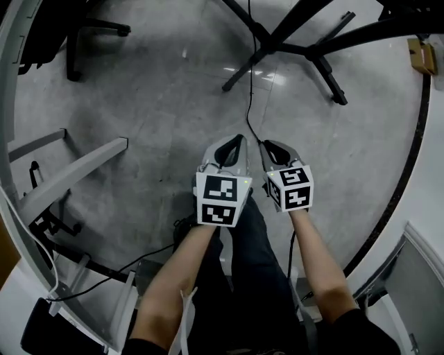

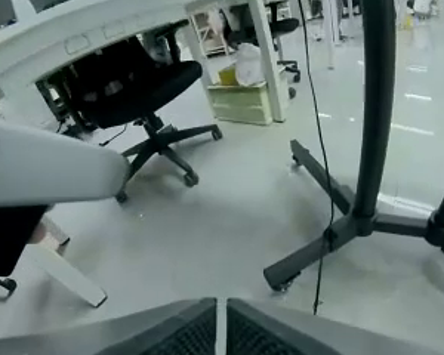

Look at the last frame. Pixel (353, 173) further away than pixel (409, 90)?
no
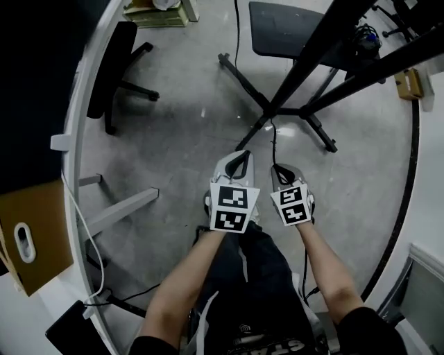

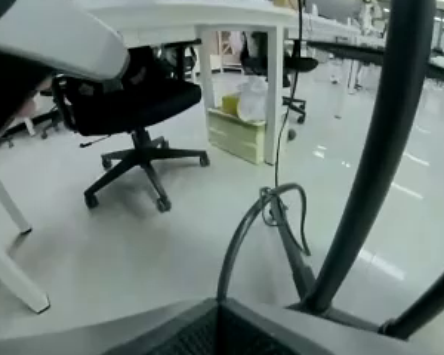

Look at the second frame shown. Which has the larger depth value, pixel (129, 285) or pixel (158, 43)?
pixel (158, 43)
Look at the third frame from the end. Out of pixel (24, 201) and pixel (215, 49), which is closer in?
pixel (24, 201)
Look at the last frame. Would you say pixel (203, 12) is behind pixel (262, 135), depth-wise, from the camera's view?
no
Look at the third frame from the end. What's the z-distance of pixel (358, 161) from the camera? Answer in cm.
79.4 centimetres
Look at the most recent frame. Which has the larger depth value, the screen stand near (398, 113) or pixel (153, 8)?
pixel (153, 8)
